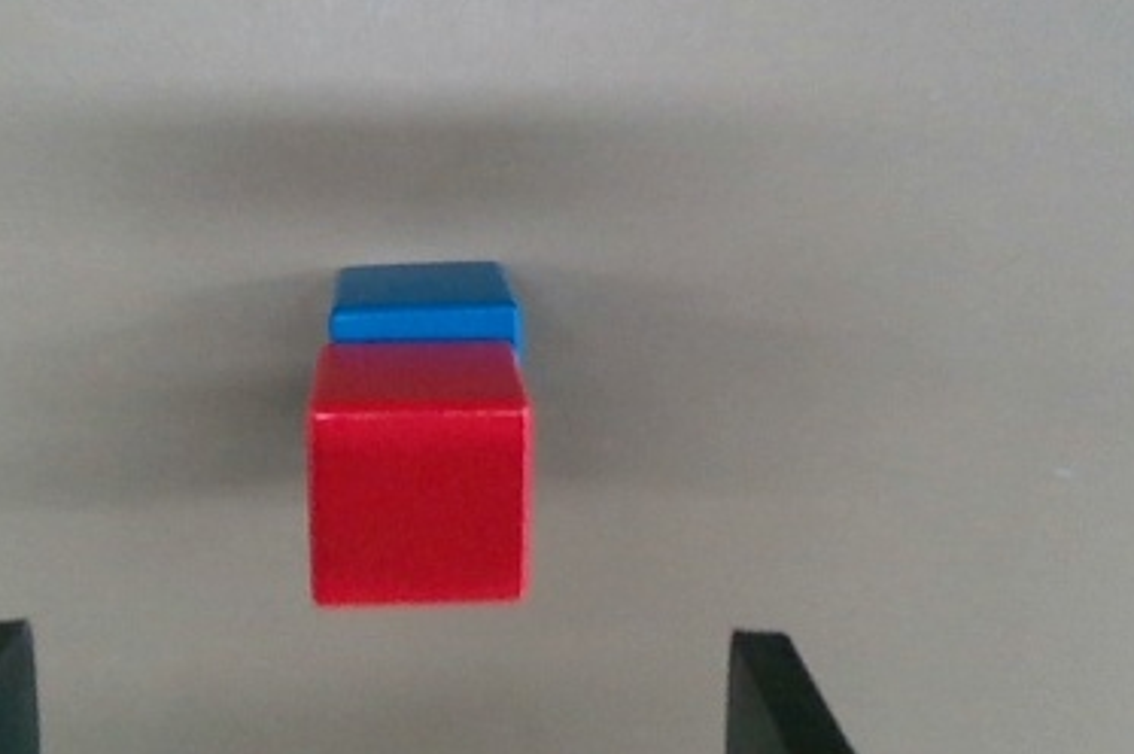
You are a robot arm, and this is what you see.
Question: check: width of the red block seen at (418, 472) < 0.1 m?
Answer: yes

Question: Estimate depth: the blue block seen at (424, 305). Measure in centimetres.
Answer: Roughly 30.6 cm from the viewpoint.

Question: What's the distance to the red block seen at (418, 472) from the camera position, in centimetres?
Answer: I'd say 25.9 cm.

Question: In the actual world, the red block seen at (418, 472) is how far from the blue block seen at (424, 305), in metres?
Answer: Estimated: 0.058 m.

